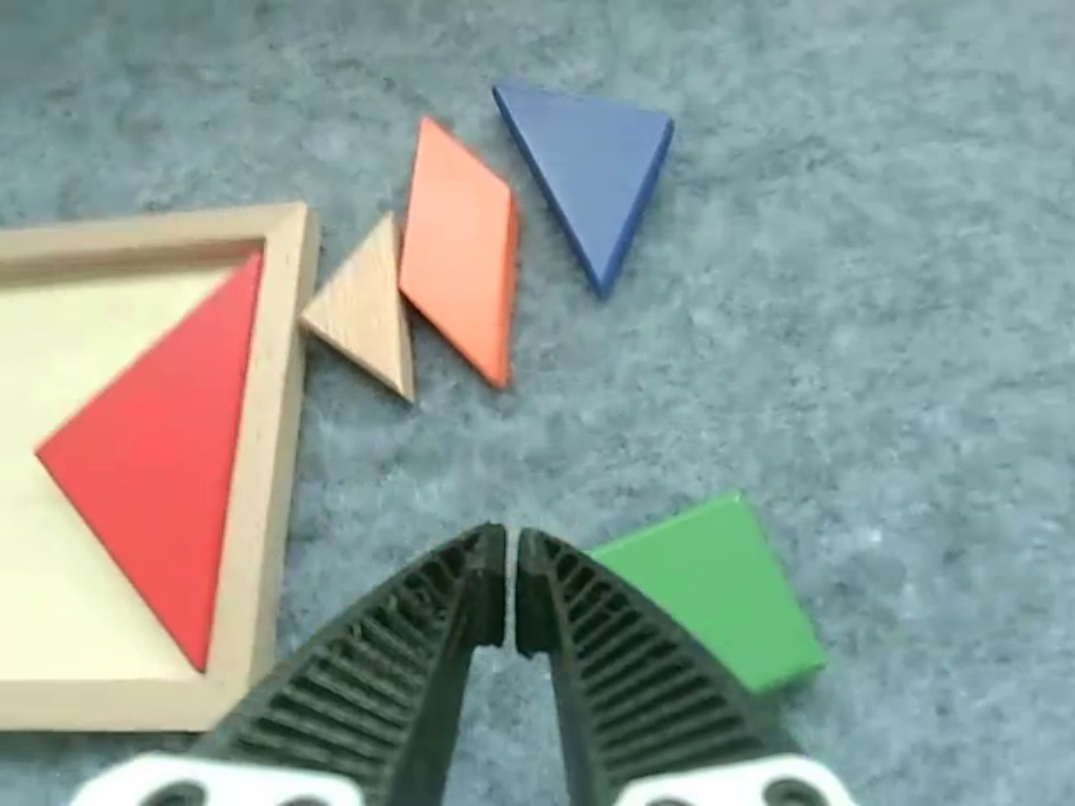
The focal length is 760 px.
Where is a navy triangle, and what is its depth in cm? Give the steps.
Location: (595, 151)
Endpoints: (546, 193), (672, 126)
Span in pixels = sqrt((672 - 546)^2 + (193 - 126)^2) = 143 px
Physical span: about 3.7 cm
Depth = focal length * physical span / span in pixels = 760 * 3.7 / 143 = 19.7 cm
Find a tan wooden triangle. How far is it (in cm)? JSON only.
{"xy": [356, 314], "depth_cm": 18.5}
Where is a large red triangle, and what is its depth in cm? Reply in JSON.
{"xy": [143, 460], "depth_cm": 17.7}
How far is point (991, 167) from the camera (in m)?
0.18
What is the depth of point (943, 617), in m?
0.15
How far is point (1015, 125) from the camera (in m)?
0.19
